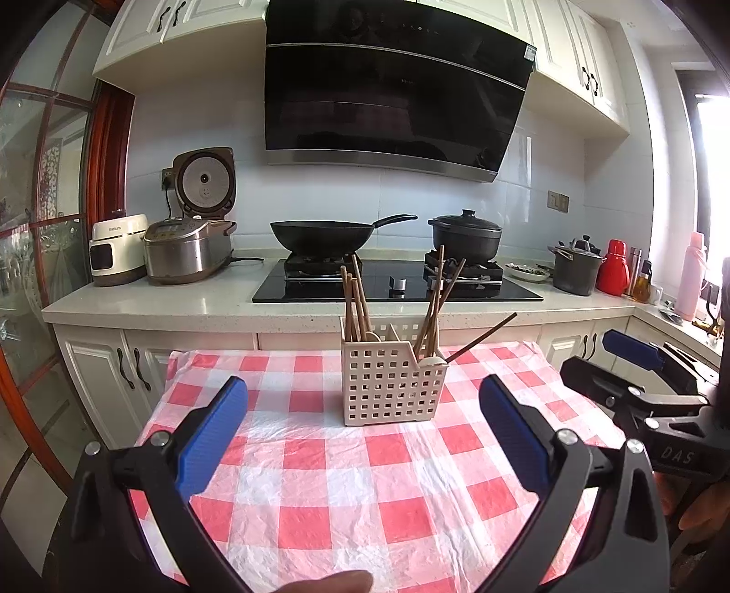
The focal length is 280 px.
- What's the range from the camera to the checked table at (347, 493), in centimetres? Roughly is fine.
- 28 centimetres from the camera.
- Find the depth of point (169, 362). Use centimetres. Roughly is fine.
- About 51 centimetres.
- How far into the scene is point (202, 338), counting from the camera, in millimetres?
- It's 549 millimetres away.
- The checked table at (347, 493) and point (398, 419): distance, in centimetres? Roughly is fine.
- Close to 15 centimetres.
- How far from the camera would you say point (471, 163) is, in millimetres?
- Its depth is about 956 millimetres.
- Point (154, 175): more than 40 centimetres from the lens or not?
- Yes.
